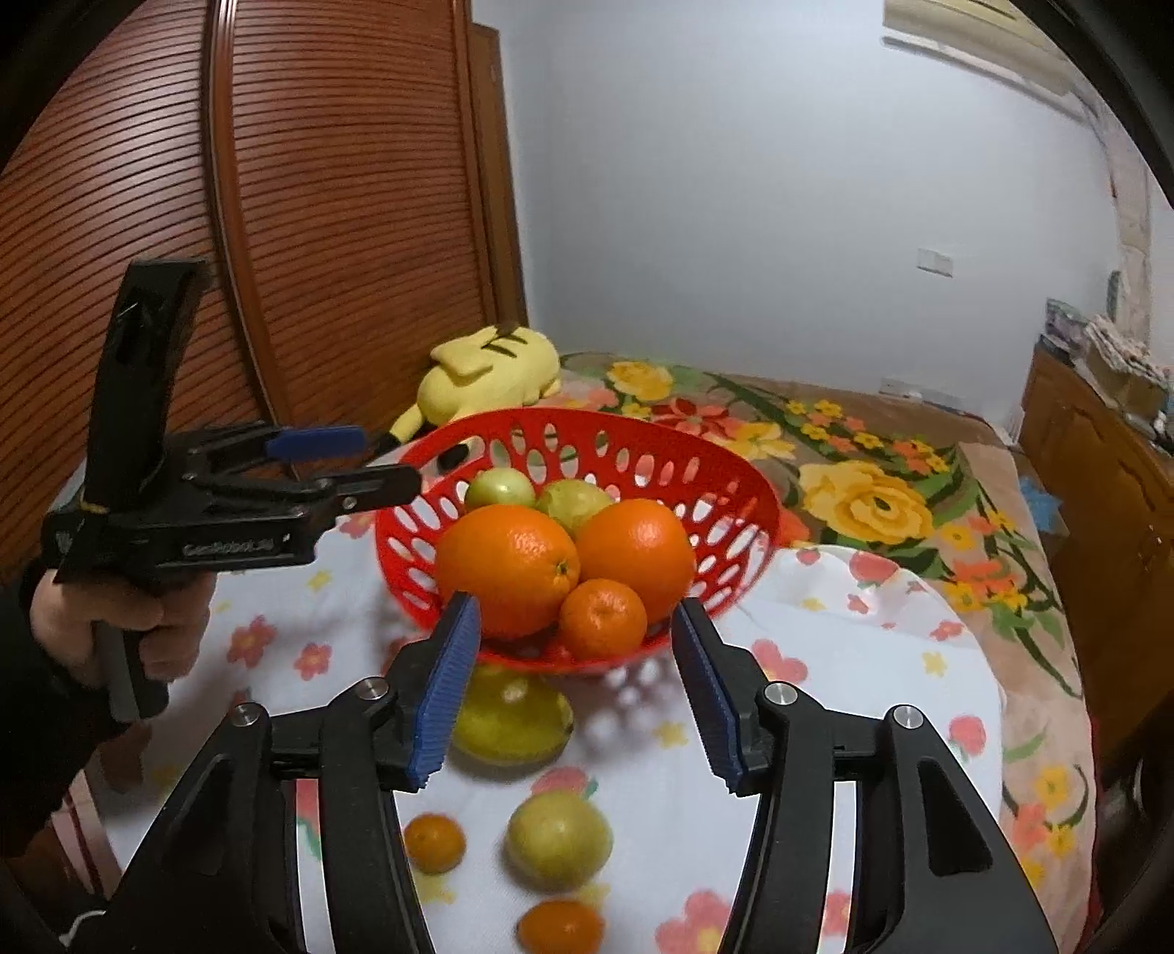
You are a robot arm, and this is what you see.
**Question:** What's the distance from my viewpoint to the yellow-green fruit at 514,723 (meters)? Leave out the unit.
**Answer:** 0.198

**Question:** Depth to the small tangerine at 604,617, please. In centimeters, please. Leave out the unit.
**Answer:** 21.7

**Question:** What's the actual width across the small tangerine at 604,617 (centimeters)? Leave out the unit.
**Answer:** 4.6

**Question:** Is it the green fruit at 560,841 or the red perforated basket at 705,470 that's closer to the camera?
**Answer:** green fruit

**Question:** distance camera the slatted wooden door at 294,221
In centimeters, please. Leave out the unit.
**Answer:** 62.6

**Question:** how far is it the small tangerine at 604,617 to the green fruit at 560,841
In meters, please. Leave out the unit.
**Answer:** 0.112

